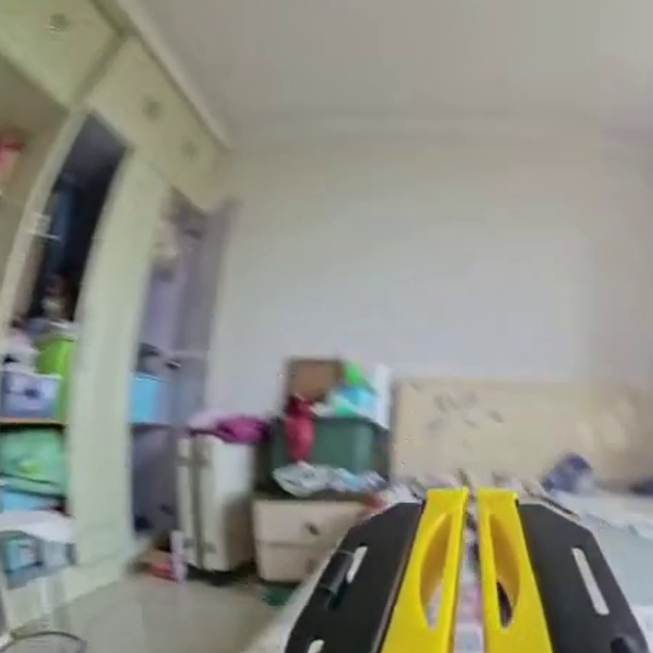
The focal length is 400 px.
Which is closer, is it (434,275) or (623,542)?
(623,542)

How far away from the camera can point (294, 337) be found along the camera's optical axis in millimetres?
4440

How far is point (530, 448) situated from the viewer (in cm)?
333.3

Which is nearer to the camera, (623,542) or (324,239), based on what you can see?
(623,542)

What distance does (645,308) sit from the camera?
11.317 ft

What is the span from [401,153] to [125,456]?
14.449 feet

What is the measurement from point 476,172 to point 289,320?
2.66m

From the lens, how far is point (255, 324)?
15.213 feet

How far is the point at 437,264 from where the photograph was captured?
13.973 feet

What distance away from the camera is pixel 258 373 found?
4.43m

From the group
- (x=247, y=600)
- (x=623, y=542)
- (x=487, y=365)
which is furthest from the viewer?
(x=487, y=365)

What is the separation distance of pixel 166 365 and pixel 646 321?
5264 mm

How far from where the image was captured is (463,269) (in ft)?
13.65

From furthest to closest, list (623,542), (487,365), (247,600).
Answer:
(487,365) > (247,600) > (623,542)

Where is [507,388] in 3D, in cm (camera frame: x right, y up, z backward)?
(174.1, -54.7, -363.6)

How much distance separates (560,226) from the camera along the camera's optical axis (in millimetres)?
4003

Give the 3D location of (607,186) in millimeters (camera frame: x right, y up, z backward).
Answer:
(3020, 1917, -4001)

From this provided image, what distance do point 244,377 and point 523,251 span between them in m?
3.24

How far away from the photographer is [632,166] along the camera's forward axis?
4.00 metres

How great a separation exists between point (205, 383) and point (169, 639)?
2775 mm

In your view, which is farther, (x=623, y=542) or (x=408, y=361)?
(x=408, y=361)

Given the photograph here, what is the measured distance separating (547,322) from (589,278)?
2.357ft

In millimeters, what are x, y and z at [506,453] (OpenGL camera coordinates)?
(1669, -1141, -3384)
